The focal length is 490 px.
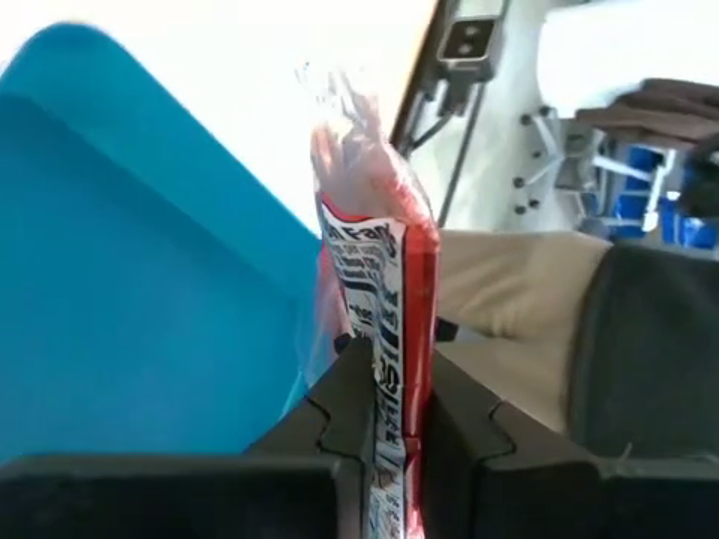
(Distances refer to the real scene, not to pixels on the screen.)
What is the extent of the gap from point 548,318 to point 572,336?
0.05 meters

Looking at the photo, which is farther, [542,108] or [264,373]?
[542,108]

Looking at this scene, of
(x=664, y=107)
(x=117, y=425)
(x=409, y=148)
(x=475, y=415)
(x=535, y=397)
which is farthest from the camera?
(x=664, y=107)

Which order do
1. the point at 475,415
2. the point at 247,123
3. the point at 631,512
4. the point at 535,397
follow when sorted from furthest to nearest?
the point at 535,397 > the point at 247,123 > the point at 475,415 > the point at 631,512

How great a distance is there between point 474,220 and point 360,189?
2.70 metres

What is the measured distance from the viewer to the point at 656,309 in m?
0.65

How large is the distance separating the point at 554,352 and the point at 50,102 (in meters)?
0.71

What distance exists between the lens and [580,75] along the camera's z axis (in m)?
3.14

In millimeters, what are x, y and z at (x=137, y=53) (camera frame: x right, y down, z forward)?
(-100, -98, 214)

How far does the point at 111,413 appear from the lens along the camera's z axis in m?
0.23

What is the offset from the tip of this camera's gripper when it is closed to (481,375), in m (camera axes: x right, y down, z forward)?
(0.188, 0.149, 0.672)

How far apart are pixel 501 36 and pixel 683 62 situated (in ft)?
10.52

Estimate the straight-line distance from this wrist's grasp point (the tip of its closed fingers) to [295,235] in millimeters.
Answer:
148

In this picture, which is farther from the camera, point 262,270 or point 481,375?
point 481,375

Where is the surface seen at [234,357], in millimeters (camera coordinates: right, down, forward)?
(-76, 53, 288)

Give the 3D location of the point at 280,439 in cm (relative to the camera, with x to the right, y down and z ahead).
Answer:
(-1.0, 2.2, 6.2)

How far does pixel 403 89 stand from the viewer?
0.40 metres

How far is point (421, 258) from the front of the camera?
7.4 centimetres

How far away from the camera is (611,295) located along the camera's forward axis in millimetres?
683

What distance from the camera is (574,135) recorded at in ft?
10.29

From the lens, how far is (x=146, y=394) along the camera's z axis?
0.24 m

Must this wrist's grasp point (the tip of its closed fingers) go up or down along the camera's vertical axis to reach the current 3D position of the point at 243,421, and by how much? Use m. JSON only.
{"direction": "down", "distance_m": 0.076}

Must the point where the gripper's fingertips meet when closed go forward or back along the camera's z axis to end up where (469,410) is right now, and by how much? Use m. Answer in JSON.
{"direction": "back", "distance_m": 0.039}

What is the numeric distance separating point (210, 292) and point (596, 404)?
0.57 meters

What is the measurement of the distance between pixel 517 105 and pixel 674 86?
0.83 meters

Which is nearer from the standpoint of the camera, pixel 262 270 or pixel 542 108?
pixel 262 270

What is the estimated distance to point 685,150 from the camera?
8.524 feet
